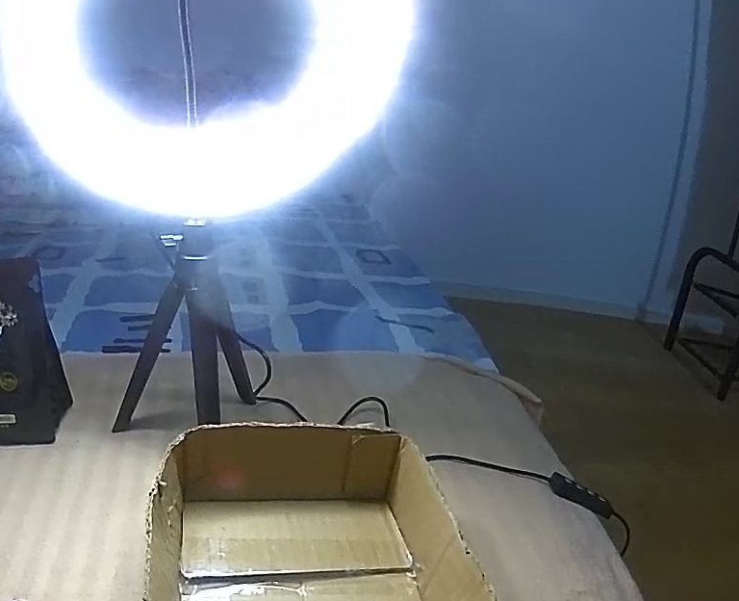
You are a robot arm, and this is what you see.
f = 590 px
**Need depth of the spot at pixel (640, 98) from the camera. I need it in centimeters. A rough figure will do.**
About 180 centimeters from the camera.

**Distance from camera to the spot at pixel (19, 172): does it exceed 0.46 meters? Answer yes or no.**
Yes

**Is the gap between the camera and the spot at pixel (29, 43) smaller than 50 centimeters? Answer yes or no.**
Yes

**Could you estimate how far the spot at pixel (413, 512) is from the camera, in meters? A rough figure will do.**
The depth is 0.39 meters.

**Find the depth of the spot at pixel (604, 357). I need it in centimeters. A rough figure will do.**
The spot at pixel (604, 357) sits about 172 centimeters away.

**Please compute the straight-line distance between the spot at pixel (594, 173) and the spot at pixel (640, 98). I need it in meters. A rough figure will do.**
It's about 0.33 meters.

